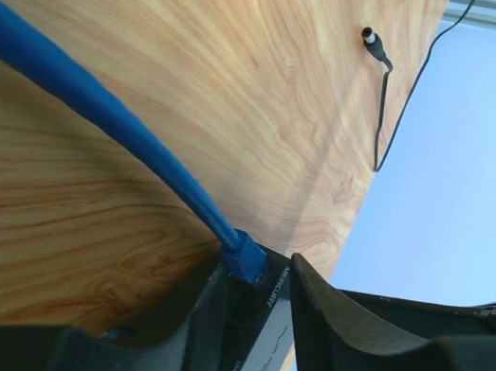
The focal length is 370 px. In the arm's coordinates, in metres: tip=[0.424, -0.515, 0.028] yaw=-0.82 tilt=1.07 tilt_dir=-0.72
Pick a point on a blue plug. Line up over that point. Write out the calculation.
Blue plug: pixel (246, 256)
Where the gripper would land: (256, 261)
Offset right in the picture ~ -0.010 m
Offset up in the picture ~ 0.015 m
Picture right, in the arm's axes = (cos(yaw), sin(yaw)) = (cos(-0.82), sin(-0.82)) = (0.682, -0.731)
Picture up, in the arm's axes = (-sin(yaw), cos(yaw)) = (0.731, 0.682)
Move = offset right * picture right + offset up * picture up = -0.010 * (0.682, -0.731) + 0.015 * (0.731, 0.682) = (0.004, 0.018) m
New position = tip + move = (0.424, -0.515) + (0.004, 0.018) = (0.428, -0.497) m
Length of the move = sqrt(0.004**2 + 0.018**2) = 0.018 m
Lined up before the move (within 0.02 m)? 0.018 < 0.02, so yes
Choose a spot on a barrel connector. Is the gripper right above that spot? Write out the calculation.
Barrel connector: pixel (374, 45)
Where the gripper would land: (256, 261)
Offset right in the picture ~ 0.136 m
Offset up in the picture ~ 0.041 m
Picture right, in the arm's axes = (cos(yaw), sin(yaw)) = (cos(-0.82), sin(-0.82)) = (0.682, -0.731)
Picture up, in the arm's axes = (-sin(yaw), cos(yaw)) = (0.731, 0.682)
Move = offset right * picture right + offset up * picture up = 0.136 * (0.682, -0.731) + 0.041 * (0.731, 0.682) = (0.123, -0.071) m
New position = tip + move = (0.424, -0.515) + (0.123, -0.071) = (0.547, -0.586) m
Length of the move = sqrt(0.123**2 + (-0.071)**2) = 0.142 m
Lined up (within 0.02 m)? 0.142 >= 0.02, so no
